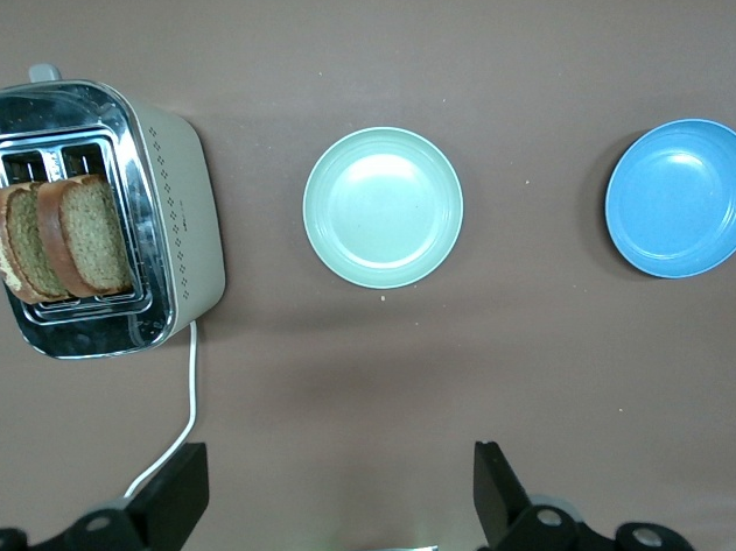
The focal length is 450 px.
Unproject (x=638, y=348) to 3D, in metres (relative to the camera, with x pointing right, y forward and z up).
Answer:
(0.376, 0.619, -0.102)

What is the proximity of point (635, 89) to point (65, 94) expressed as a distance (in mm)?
622

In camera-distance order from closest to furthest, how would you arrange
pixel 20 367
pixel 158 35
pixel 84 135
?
pixel 84 135 → pixel 158 35 → pixel 20 367

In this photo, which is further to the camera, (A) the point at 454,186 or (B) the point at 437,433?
(B) the point at 437,433

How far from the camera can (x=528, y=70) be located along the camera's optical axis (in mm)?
557

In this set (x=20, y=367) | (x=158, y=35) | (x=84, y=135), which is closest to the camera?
(x=84, y=135)

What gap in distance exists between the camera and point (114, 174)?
39.8 centimetres

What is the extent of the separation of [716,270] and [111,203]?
2.395 feet

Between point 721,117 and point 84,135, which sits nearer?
point 84,135

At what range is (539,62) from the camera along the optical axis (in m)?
0.56

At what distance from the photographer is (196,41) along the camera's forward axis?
1.797ft

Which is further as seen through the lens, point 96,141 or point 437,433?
point 437,433

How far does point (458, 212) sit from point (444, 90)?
153 millimetres

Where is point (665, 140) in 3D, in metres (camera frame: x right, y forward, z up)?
(0.373, 0.560, 0.170)

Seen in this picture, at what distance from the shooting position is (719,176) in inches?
22.43

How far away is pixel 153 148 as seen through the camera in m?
0.42

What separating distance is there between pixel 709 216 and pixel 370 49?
0.48 meters

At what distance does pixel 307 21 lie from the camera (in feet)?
1.79

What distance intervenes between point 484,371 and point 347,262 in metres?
0.24

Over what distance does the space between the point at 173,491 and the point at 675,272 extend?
64.5 centimetres

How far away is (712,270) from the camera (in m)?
0.60

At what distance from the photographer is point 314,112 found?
56.4 centimetres

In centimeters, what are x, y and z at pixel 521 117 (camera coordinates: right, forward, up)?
(19.3, 56.6, 19.9)
